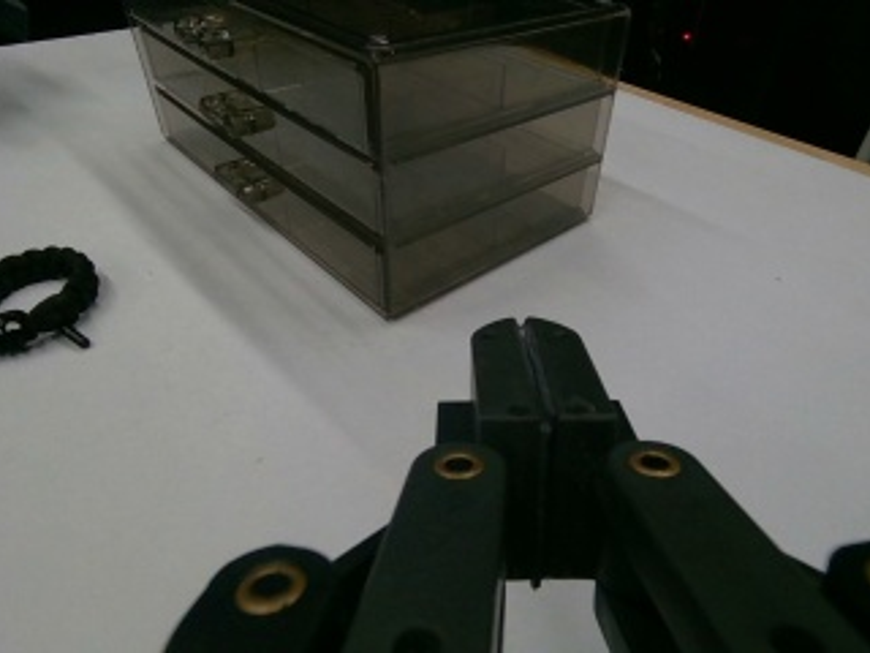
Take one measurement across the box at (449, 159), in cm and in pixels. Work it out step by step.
Real span ≈ 22.2 cm
Edge pixels: (194, 159), (599, 159)
Span in pixels = 599 - 194 = 405 px
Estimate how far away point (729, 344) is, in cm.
24.4
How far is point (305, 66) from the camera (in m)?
0.205
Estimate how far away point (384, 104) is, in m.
0.185
